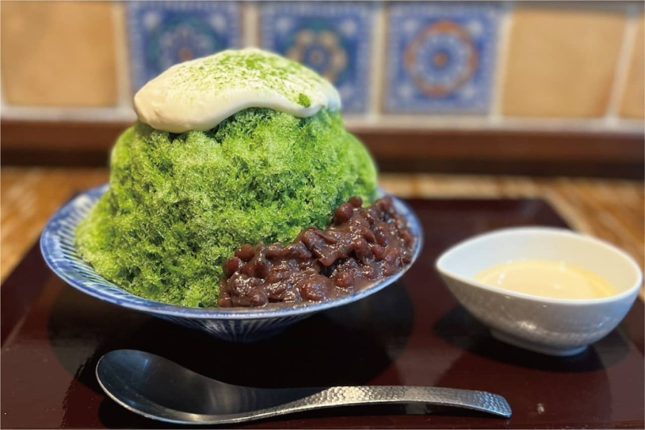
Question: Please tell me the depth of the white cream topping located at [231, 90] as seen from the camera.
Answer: 37.8 cm from the camera.

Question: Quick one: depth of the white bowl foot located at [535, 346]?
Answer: It's roughly 41.6 cm from the lens.

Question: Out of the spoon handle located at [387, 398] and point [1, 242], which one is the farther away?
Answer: point [1, 242]

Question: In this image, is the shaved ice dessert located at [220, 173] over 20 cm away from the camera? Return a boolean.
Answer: true

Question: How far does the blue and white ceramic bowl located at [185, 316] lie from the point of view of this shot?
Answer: 35.9 cm.

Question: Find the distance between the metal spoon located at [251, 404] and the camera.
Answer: About 37.4 cm.

